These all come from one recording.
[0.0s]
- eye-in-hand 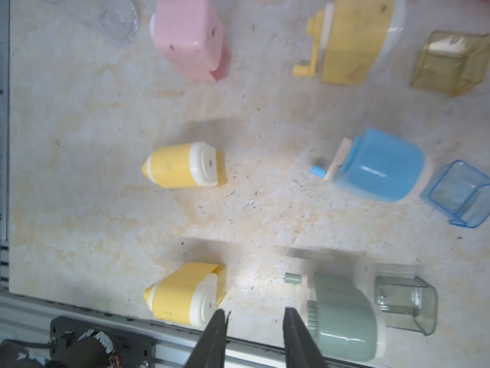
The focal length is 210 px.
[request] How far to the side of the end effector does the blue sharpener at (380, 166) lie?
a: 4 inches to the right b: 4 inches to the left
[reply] a
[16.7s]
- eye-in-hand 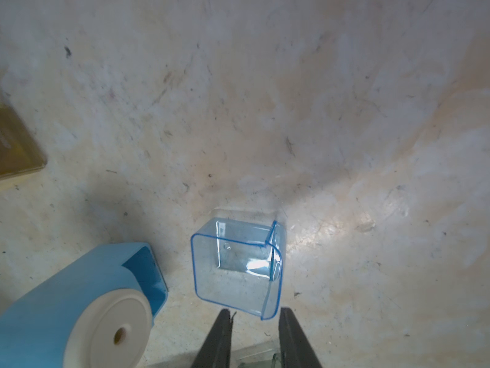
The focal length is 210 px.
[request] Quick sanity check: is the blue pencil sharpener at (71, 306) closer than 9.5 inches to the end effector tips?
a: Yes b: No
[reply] a
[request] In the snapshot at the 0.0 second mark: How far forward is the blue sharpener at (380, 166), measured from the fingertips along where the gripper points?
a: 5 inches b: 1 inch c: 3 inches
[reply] a
